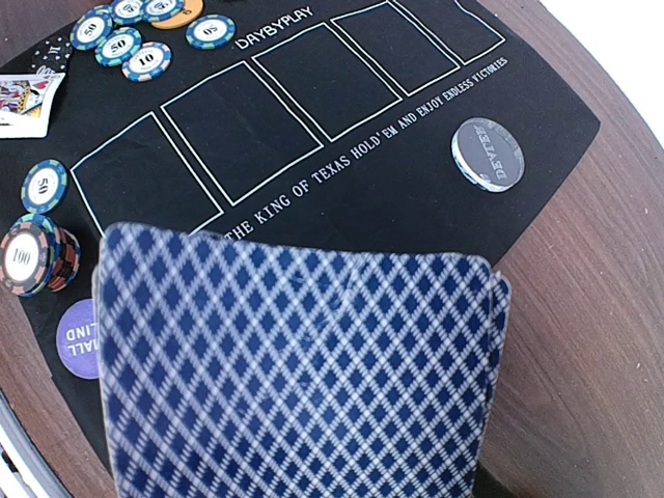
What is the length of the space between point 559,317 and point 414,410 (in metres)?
0.239

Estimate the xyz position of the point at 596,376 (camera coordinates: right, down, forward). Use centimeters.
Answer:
(21.6, 10.8, 22.5)

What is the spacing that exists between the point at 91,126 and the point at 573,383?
406 mm

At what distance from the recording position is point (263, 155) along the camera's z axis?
0.213 meters

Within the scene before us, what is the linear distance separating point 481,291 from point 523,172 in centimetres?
23.6

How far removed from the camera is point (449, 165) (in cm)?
23.6

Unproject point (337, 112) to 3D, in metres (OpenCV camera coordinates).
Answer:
(0.000, -0.092, 0.231)

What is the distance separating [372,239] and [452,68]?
0.175 meters

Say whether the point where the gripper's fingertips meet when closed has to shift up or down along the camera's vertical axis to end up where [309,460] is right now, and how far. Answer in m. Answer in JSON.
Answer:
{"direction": "up", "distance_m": 0.021}

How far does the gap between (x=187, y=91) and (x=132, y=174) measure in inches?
2.80

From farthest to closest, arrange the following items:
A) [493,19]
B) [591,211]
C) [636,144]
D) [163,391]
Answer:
[636,144] → [493,19] → [591,211] → [163,391]

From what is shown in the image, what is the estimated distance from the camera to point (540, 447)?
201 millimetres

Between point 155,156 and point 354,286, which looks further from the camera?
point 155,156

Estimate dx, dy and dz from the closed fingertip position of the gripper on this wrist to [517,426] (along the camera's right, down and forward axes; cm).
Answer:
(12.4, 7.2, 11.0)

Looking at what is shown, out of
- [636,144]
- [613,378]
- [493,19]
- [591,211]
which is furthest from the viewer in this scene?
[636,144]

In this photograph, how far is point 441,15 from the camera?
28.0 centimetres

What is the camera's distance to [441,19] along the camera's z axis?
0.279m

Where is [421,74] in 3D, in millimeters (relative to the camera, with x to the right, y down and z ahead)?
(68, -139, 256)

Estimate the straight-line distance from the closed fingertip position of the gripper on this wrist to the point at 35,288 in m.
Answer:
0.170

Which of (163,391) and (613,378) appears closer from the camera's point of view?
(163,391)

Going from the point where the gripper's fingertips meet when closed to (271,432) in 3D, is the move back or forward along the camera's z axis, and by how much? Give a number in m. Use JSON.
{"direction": "back", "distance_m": 0.044}

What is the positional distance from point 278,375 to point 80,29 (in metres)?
0.326

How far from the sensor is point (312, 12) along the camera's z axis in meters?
0.252

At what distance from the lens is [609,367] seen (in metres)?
0.229

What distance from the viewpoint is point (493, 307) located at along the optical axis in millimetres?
56

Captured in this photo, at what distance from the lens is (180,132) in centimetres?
20.7
